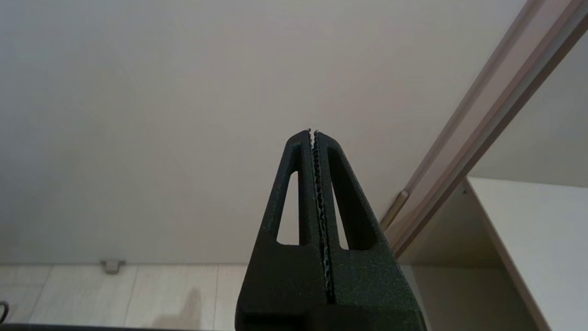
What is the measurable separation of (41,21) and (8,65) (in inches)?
3.36

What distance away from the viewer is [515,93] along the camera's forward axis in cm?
52.8

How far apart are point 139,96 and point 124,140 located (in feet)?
0.299

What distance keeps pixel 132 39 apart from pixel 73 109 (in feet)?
0.502

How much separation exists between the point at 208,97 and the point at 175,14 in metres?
0.121

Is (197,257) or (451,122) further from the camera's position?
(197,257)

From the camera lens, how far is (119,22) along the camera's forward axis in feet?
1.268

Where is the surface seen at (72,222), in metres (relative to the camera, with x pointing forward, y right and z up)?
(0.655, -0.440, -0.112)

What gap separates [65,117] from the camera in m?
0.476

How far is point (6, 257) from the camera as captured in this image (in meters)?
0.752

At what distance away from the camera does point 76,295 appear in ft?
2.379

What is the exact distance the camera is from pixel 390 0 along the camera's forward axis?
0.404 metres

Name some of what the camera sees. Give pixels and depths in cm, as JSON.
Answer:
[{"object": "white shelf", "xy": [547, 249], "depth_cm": 58.5}]

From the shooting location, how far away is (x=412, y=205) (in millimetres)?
723

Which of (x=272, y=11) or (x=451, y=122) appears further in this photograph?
(x=451, y=122)

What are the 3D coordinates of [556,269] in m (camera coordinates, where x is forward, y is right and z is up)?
(0.563, 0.420, -0.166)

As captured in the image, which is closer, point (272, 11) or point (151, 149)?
point (272, 11)

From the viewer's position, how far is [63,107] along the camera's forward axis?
46.4 cm
